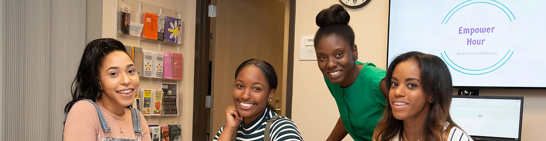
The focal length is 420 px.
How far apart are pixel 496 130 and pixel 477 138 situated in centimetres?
10

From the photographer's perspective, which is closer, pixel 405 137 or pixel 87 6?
pixel 405 137

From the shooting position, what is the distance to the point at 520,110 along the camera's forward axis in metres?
2.14

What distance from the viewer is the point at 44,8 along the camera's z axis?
2.57 meters

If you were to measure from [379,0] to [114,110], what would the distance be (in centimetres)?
193

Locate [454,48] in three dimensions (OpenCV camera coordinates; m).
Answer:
(1.07, -0.13, 2.47)

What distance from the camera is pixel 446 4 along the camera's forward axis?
2.49m

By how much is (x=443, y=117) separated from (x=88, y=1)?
95.8 inches

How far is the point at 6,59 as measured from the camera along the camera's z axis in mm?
2412

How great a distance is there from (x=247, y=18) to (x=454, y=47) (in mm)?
2073

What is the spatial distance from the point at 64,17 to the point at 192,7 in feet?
3.40

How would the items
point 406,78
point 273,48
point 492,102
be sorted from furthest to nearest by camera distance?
point 273,48
point 492,102
point 406,78

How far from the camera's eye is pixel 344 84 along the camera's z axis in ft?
5.14

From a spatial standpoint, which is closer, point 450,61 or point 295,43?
point 450,61

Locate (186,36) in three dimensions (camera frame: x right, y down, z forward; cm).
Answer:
(-70, -28, 341)

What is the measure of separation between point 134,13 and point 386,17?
174 cm

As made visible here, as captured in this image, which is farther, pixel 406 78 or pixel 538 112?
pixel 538 112

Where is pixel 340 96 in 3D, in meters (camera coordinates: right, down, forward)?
(0.27, 0.10, 1.65)

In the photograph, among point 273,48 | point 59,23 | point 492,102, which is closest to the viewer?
point 492,102

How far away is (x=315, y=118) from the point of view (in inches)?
117

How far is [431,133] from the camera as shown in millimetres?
1259

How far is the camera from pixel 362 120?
5.11 ft

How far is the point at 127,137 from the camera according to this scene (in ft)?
4.50
